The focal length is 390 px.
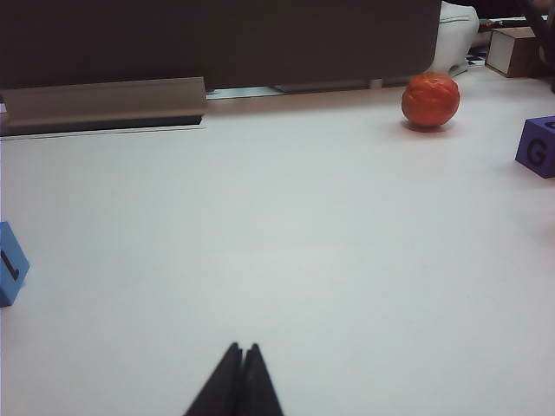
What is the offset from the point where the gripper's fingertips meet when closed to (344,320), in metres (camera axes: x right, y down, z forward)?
(0.054, 0.046, 0.193)

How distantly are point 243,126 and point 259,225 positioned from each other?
0.945 feet

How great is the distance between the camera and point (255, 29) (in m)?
0.688

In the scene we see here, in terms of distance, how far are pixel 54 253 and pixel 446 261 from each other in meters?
0.359

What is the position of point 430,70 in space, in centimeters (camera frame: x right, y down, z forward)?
(28.4, -26.1, 75.9)

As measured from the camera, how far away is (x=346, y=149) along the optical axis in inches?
21.29

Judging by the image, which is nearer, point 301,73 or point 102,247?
point 102,247

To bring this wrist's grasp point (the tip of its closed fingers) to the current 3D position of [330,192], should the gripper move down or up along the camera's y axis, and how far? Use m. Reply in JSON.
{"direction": "up", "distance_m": 0.053}

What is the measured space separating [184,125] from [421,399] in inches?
21.74

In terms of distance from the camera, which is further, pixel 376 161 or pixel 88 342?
pixel 376 161

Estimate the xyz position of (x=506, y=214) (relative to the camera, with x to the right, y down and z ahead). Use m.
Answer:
(0.220, 0.008, 0.389)

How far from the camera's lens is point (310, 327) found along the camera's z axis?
11.22 inches

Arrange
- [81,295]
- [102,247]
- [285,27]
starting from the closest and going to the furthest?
[81,295], [102,247], [285,27]

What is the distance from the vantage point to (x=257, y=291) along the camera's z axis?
31.8cm

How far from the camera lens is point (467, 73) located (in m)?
0.822

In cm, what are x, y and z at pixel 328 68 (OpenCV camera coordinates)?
(8.5, -25.6, 73.2)

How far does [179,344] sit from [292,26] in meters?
0.585

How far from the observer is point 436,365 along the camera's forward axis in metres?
0.253

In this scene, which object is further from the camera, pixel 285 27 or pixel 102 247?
pixel 285 27

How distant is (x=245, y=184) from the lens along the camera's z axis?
0.473m

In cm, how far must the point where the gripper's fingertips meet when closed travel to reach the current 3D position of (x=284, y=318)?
20.2

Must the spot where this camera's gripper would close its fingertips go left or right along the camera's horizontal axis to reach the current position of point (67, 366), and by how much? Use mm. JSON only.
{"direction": "left", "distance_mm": 137}

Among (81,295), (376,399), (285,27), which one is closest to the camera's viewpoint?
(376,399)

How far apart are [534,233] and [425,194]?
108mm

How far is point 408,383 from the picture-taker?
24.3cm

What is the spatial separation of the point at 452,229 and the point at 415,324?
0.423 ft

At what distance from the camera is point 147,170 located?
0.522 metres
